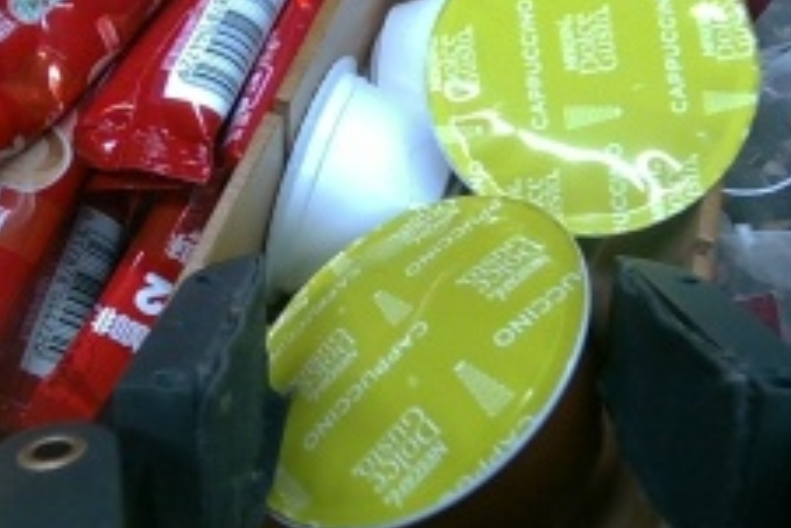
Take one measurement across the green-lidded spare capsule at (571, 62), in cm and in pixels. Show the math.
True size ~ 5.4 cm
Edge pixels: (441, 5), (742, 138)
Size in pixels = sqrt((742 - 441)**2 + (138 - 5)**2) = 329 px
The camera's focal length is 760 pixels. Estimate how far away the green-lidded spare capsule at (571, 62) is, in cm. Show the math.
Depth = focal length * true size / size in pixels = 760 * 5.4 / 329 = 12.5 cm
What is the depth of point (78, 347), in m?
0.130
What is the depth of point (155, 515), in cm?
6.9
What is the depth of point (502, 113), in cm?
12.4
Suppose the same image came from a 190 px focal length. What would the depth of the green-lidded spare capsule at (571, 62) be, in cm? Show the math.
Depth = focal length * true size / size in pixels = 190 * 5.4 / 329 = 3.1 cm
